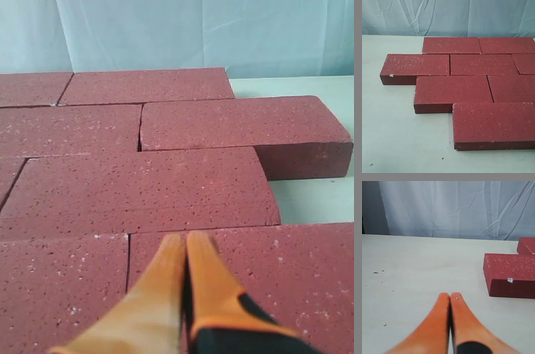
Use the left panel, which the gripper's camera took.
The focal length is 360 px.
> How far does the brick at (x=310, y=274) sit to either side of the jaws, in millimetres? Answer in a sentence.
The left/right displacement of the brick at (x=310, y=274) relative to the tool tip is 86 millimetres right.
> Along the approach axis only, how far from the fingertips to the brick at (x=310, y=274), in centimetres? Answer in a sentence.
Moving straight along its axis, the tool tip reaches the level of the brick at (x=310, y=274) after 11.1 centimetres.
